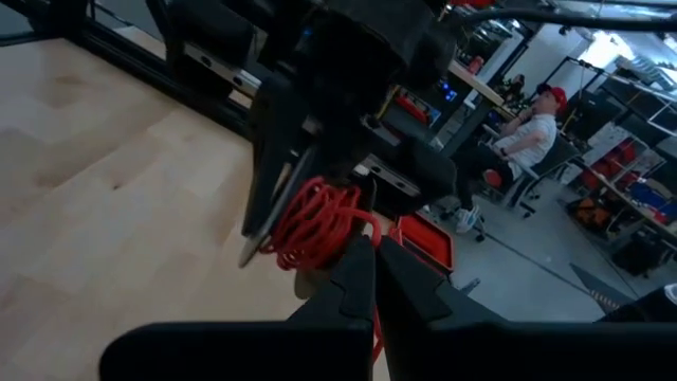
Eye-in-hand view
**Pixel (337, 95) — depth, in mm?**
Roughly 196mm

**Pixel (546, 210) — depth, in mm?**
Roughly 4886mm

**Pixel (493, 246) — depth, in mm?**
Roughly 2939mm

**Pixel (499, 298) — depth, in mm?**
Roughly 2325mm

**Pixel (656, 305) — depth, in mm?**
Roughly 661mm

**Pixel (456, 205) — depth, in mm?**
Roughly 2974mm

